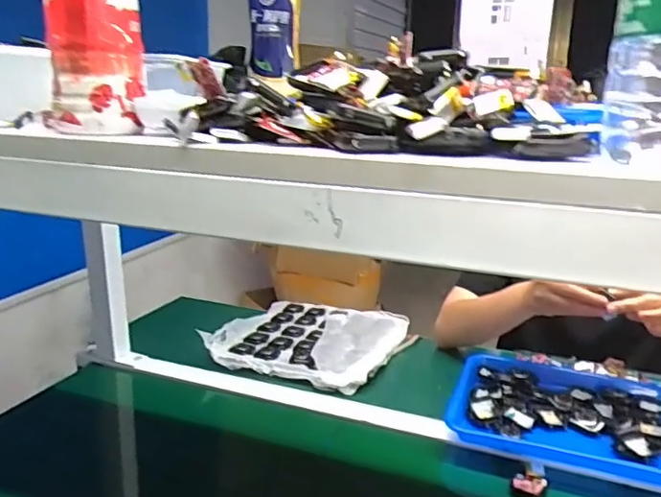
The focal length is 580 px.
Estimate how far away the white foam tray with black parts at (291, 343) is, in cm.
105.8
